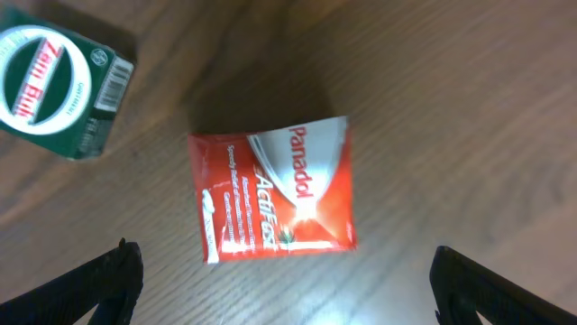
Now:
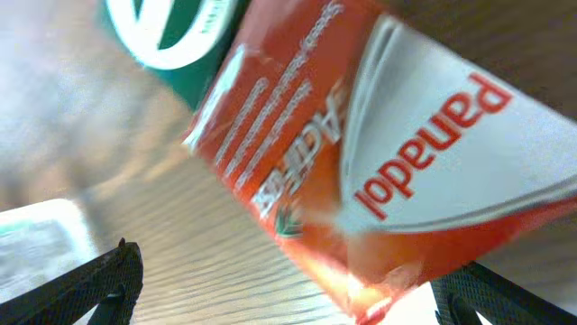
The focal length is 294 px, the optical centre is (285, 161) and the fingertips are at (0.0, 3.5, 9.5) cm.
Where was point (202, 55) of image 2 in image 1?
[67, 127]
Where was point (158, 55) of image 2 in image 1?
[31, 128]
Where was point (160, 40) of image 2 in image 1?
[34, 119]
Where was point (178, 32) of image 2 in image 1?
[48, 114]
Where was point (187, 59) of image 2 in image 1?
[55, 129]
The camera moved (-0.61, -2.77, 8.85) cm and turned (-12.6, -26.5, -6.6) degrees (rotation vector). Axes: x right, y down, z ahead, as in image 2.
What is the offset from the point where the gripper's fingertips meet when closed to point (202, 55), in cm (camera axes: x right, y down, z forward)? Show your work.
Same point in image 1: (67, 127)
Lens distortion: small, but the point shifts too little to triangulate reliably
Estimated depth ~ 9.2 cm
Right of the camera = (x - centre x) * depth / focal length = (202 - 285) * 9.2 / 294 = -2.6 cm
Down from the camera = (y - centre y) * depth / focal length = (55 - 161) * 9.2 / 294 = -3.3 cm
Offset = (right, down, depth) - fingertips = (-2.6, -3.3, 9.2) - (0.0, 3.5, 9.5) = (-2.6, -6.8, -0.3) cm
Would closing now pinch that exact spot? no
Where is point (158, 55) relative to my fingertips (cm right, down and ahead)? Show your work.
Same point in image 1: (31, 128)
Lens distortion: small
Without the rotation = (31, 128) rotated by (12.6, 26.5, 6.6) degrees = (211, 57)
Disparity in x = 211 - 158 = 53 px
Pixels from centre = 211 - 285 = -74 px
Depth = (focal length * move right - pixels from centre * move ahead) / disparity = (294 * (-0.61) - (-74) * 8.85) / 53 = (-179.34 - (-654.9)) / 53 = 475.56 / 53 = 9.0 cm
Right of the camera = (x - centre x) * depth / focal length = (158 - 285) * 9.0 / 294 = -3.9 cm
Down from the camera = (y - centre y) * depth / focal length = (55 - 161) * 9.0 / 294 = -3.2 cm
Offset = (right, down, depth) - fingertips = (-3.9, -3.2, 9.0) - (0.0, 3.5, 9.5) = (-3.9, -6.7, -0.5) cm
Would closing now pinch that exact spot? no
